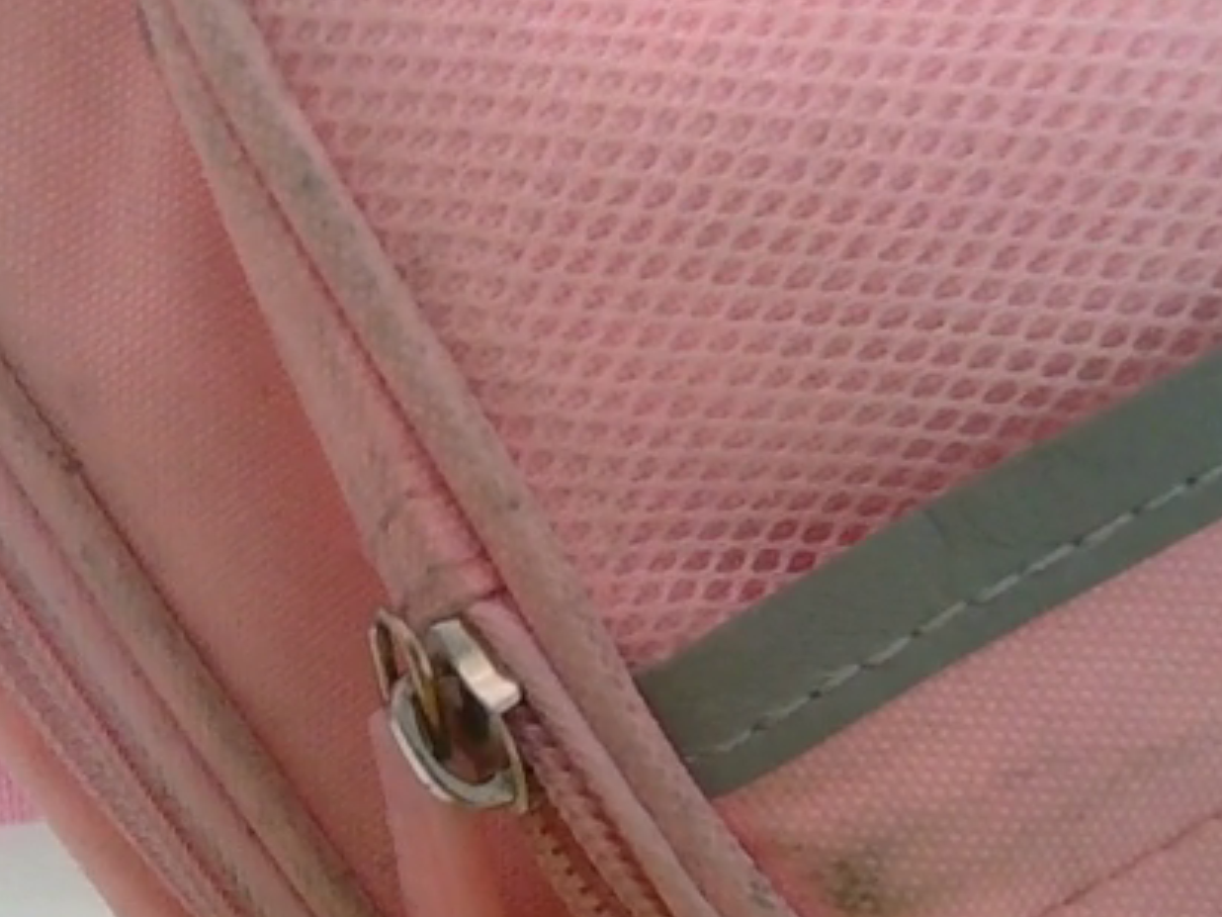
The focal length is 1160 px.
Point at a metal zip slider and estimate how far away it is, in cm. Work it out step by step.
Position in the image: (446, 704)
Edges: (443, 620), (455, 804)
Size in the image = √((455 − 443)² + (804 − 620)²) = 184 px
Real size ≈ 1.3 cm
Distance = focal length × real size ÷ size in the image = 1160 × 1.3 ÷ 184 = 8.2 cm
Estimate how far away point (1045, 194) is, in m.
0.072
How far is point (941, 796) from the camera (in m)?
0.073
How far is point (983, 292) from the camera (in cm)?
7.4
